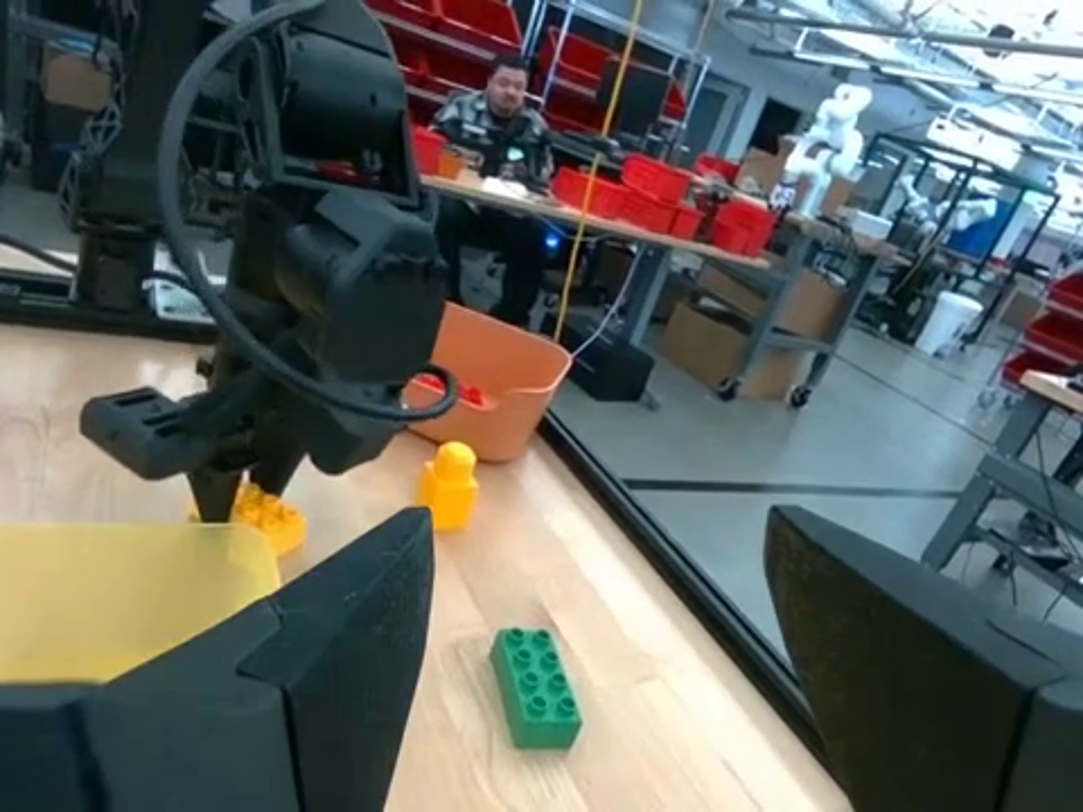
Query: Before I go further, how long is the green block at (540, 707)? Give it in cm. Number only.
Result: 6.2
Query: What distance is the green block at (540, 707) from the camera at? Give it in cm. Number only.
Result: 35.9
Query: Compute the norm of the vector from the green block at (540, 707) to the yellow bin at (55, 601). Give it in cm. Number only.
Result: 22.5
Query: Checking: how far is the yellow bin at (55, 601) from my camera right now? Give it in cm. Number only.
Result: 31.1
